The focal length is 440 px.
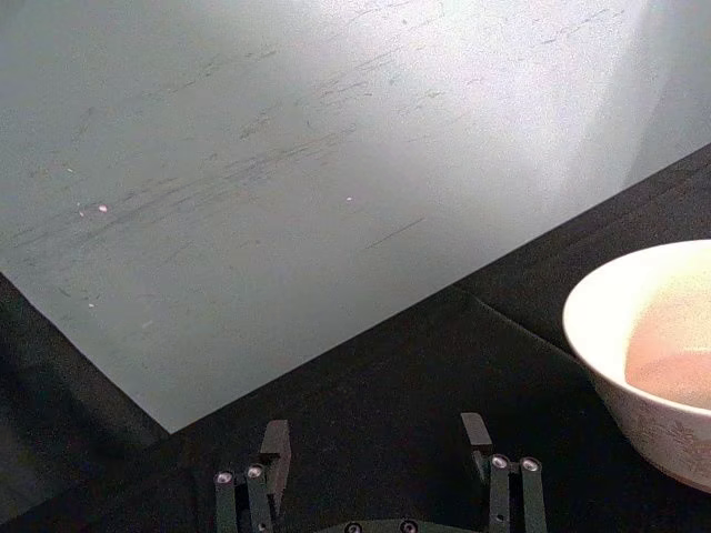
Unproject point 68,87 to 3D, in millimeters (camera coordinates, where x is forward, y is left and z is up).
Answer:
(547, 365, 218)

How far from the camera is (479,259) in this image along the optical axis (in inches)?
32.49

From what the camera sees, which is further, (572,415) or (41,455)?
(41,455)

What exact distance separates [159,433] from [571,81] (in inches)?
35.11

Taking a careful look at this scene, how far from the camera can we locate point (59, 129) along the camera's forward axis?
1.827 ft

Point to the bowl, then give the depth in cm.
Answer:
[656,343], 26.9 cm

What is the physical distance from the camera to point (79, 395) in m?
0.557

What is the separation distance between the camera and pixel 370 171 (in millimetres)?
704

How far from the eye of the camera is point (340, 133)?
2.202 feet

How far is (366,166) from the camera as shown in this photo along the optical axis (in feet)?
2.294

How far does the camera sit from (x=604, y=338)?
0.260 meters

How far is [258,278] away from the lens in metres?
0.698

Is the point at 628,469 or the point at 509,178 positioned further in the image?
the point at 509,178

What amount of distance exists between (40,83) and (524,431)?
65.2cm

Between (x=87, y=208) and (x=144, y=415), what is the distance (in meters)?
0.301

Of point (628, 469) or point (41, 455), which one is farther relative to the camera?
point (41, 455)

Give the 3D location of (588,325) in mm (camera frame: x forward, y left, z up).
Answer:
(251, -133, -38)

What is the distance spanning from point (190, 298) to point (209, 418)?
30.2 cm
